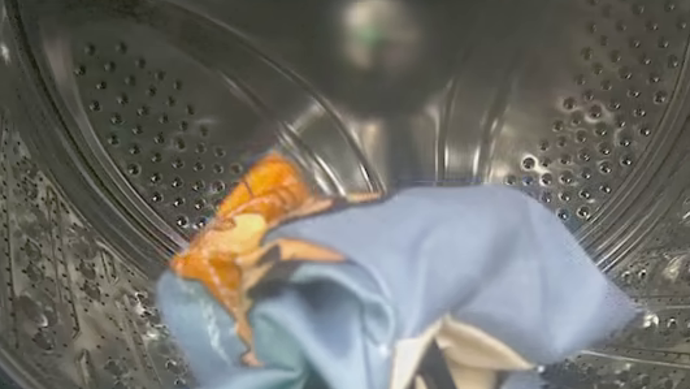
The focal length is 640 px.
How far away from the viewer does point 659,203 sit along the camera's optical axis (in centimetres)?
47.5

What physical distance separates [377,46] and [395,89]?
1.27 inches

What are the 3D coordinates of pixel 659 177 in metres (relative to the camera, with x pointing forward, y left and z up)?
(0.479, -0.243, 0.013)

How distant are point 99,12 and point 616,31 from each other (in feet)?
1.174

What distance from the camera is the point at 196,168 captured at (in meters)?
0.499

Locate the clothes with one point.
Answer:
[424,267]

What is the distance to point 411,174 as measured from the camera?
0.476m

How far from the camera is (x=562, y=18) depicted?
448 mm

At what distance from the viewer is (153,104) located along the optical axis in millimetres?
484

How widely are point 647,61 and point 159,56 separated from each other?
349 millimetres

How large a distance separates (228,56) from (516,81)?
0.206m

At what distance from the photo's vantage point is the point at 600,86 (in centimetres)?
46.6

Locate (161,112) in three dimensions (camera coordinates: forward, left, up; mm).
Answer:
(486, 133, 58)

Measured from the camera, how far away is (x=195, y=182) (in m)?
0.501

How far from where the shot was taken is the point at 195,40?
468 millimetres
